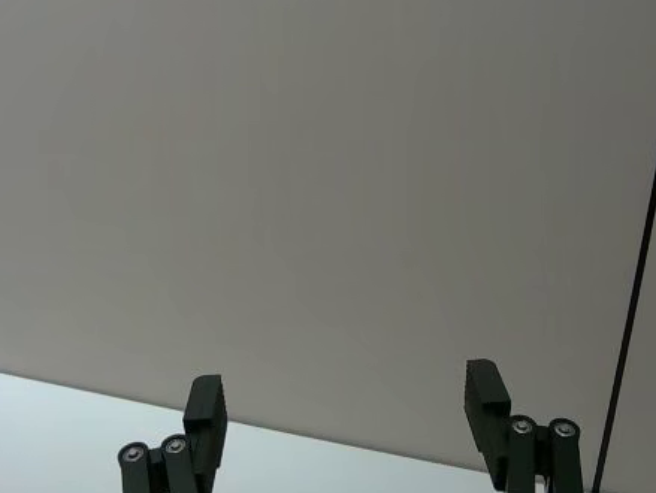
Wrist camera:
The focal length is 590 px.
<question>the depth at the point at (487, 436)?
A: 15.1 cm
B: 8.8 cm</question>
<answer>A</answer>
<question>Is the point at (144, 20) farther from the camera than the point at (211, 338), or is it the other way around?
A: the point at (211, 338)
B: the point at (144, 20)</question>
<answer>A</answer>
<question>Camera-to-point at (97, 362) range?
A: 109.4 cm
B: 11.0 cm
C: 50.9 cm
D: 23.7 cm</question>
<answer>C</answer>
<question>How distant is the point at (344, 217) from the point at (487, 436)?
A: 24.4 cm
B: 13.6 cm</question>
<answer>A</answer>
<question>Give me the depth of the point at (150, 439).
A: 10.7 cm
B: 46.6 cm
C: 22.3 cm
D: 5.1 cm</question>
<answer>B</answer>
